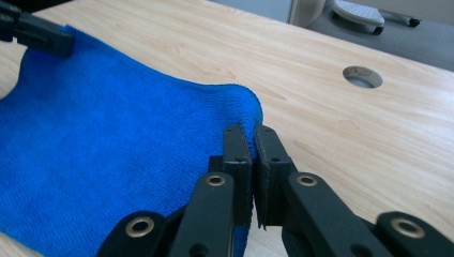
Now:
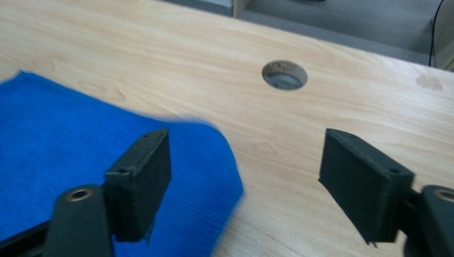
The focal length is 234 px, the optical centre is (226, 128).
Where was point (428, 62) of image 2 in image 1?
out of view
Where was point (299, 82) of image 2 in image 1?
[372, 85]
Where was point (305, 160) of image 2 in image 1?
[383, 136]
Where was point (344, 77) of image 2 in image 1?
[415, 84]
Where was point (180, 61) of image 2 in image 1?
[275, 57]
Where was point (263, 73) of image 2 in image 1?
[343, 74]
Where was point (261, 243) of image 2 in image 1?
[350, 184]
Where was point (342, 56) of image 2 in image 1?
[413, 68]
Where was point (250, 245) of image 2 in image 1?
[341, 183]
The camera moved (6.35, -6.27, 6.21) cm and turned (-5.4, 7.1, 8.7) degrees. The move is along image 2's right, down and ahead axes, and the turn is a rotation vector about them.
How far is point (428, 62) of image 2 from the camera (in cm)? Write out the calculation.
Same point in image 1: out of view, so can't triangulate
Depth ≈ 118.1 cm
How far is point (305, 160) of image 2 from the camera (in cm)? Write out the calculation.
Same point in image 1: (383, 136)
Lens distortion: small
Without the rotation = (383, 136) rotated by (5.4, -7.1, -8.7) degrees = (343, 94)
Disparity in y = 94 - 160 = -66 px
Pixels from centre = 94 - 128 = -34 px
Depth = (focal length · move down - pixels from centre · move ahead) / disparity = (234 · (-6.27) - (-34) · 6.21) / (-66) = (-1467.18 - (-211.14)) / (-66) = -1256.04 / (-66) = 19.0 cm
